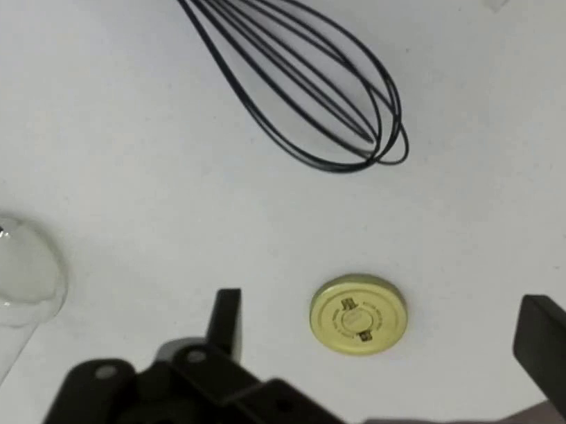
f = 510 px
How wide do my fingers need to spread to hold the yellow-green lid at pixel x=358, y=315? Measure in cm. Answer in a sentence. The yellow-green lid at pixel x=358, y=315 is roughly 6.8cm across.
Camera distance of the yellow-green lid at pixel x=358, y=315? Measure in cm. Answer in a sentence. The distance from the camera to the yellow-green lid at pixel x=358, y=315 is 35.5cm.
